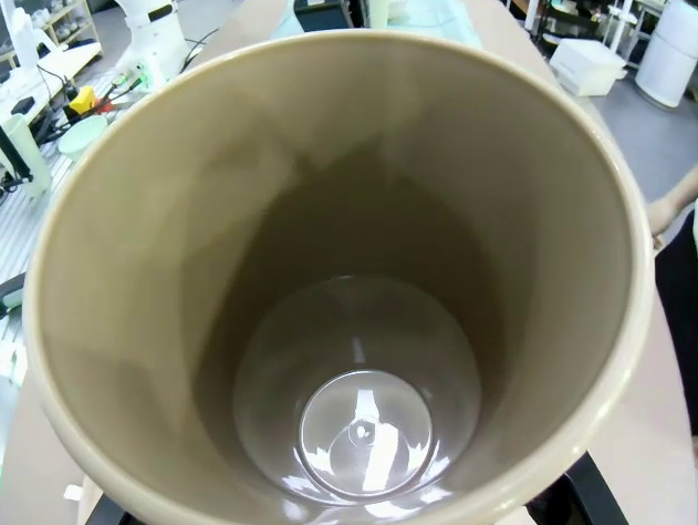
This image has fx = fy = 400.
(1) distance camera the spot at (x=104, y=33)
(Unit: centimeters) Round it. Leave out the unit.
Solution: 309
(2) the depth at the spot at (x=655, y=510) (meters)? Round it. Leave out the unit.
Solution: 0.19
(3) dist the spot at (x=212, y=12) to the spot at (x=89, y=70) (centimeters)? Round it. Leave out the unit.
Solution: 121
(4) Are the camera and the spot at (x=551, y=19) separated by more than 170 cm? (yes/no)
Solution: yes
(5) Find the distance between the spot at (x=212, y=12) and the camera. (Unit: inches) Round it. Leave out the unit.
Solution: 117
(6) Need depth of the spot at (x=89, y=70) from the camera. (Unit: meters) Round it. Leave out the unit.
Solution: 2.58
